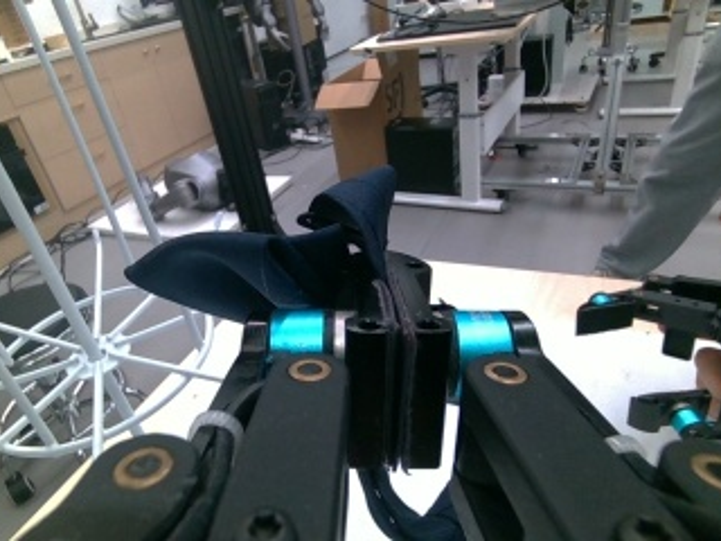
(1) Point (x=203, y=213) or point (x=109, y=278), which one's closer?
a. point (x=203, y=213) b. point (x=109, y=278)
Solution: b. point (x=109, y=278)
(2) Need depth of point (x=665, y=289) from the camera.
a. 1.2 ft b. 0.6 ft
Solution: a. 1.2 ft
(3) camera to point (x=399, y=111) distance pls
a. 14.3 ft b. 7.6 ft c. 4.1 ft
Solution: b. 7.6 ft
(4) Find the depth of point (x=688, y=352).
a. 1.2 ft b. 1.8 ft
Solution: a. 1.2 ft
(5) what is distance of point (x=336, y=122) to the camera
a. 7.4 ft b. 4.1 ft
Solution: a. 7.4 ft
